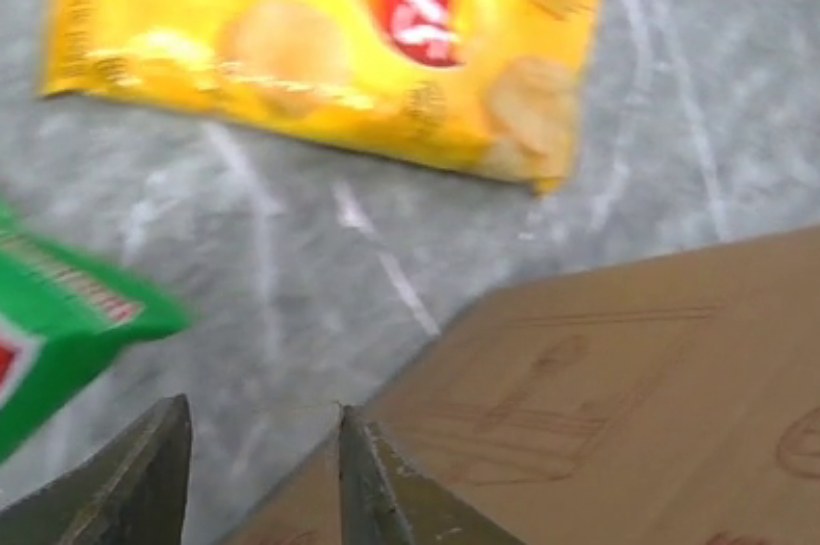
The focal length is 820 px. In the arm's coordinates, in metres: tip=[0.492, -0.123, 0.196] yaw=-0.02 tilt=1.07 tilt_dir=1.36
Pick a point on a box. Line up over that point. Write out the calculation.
Box: pixel (739, 408)
Where the gripper would land: (128, 434)
Offset right in the picture ≈ 0.120 m
Offset up in the picture ≈ 0.006 m
Picture right, in the arm's axes = (cos(yaw), sin(yaw)) = (cos(-0.02), sin(-0.02)) = (1.000, -0.020)
Picture up, in the arm's axes = (-sin(yaw), cos(yaw)) = (0.020, 1.000)
Move = offset right × picture right + offset up × picture up = 0.120 × (1.000, -0.020) + 0.006 × (0.020, 1.000) = (0.120, 0.004) m
Goal = tip + move = (0.492, -0.123) + (0.120, 0.004) = (0.612, -0.119) m
Length of the move = √(0.120² + 0.004²) = 0.120 m
Lined up before the move (within 0.02 m)? 0.120 ≥ 0.02, so no
